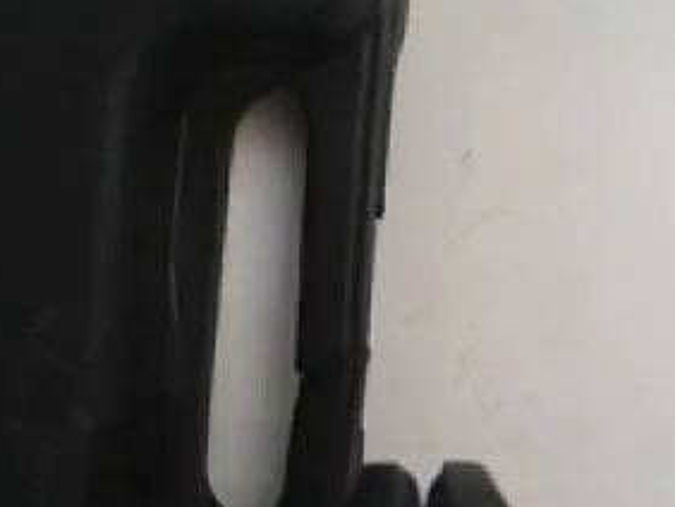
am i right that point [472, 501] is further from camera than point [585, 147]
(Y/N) N
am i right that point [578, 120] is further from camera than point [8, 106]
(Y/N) Y
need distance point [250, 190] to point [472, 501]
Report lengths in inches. approx. 6.7 in
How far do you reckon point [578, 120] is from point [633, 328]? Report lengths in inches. approx. 1.9 in
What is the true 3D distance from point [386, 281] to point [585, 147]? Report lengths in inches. approx. 2.1 in
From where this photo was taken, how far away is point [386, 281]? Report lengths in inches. approx. 10.4 in
